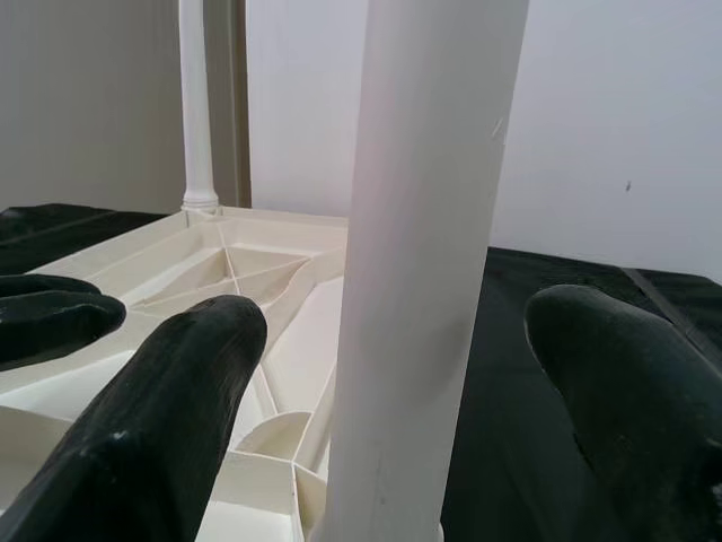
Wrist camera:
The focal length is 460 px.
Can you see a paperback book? no
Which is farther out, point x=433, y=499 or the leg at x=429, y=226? point x=433, y=499
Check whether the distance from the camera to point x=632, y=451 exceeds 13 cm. no
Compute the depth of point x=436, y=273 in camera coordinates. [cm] 9.2 cm
